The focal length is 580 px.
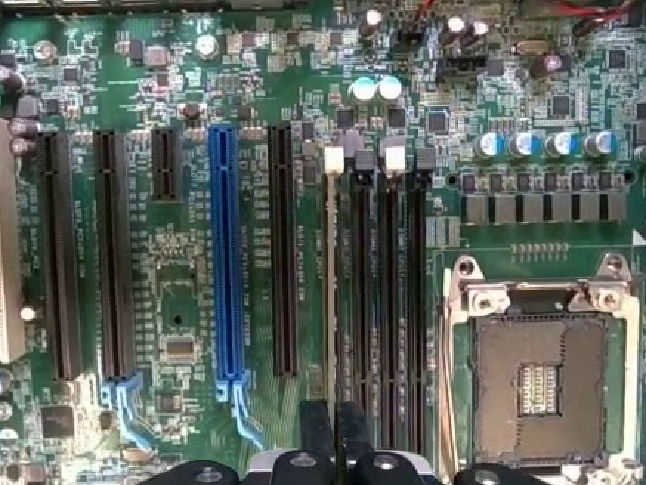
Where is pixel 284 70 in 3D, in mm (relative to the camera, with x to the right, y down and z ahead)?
(-14, -62, 209)

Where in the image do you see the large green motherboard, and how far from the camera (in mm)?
[182,275], 210 mm

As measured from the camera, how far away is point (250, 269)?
212 mm

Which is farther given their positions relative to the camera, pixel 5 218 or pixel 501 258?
pixel 501 258

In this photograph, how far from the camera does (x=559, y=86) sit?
21.8cm

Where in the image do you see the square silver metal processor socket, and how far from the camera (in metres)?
(549,382), 0.223 metres

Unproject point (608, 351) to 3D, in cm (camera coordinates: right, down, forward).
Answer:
(10.8, 4.1, 22.5)

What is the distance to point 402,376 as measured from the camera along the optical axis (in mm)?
217

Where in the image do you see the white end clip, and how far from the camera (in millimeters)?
[333, 160], 196 millimeters

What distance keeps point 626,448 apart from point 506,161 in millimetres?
120

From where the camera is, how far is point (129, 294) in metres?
0.206

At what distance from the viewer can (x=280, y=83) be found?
0.687ft

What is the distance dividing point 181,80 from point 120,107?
2.4 cm

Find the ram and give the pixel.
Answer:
(328, 290)

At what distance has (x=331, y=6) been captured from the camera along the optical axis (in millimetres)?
210

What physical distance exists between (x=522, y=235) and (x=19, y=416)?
0.199 meters

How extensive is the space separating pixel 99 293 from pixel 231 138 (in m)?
0.073

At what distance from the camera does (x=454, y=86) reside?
21.5 centimetres

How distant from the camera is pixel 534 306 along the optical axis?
22.1 centimetres

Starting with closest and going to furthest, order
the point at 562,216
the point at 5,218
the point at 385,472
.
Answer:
the point at 385,472, the point at 5,218, the point at 562,216

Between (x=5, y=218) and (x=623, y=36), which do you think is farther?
(x=623, y=36)
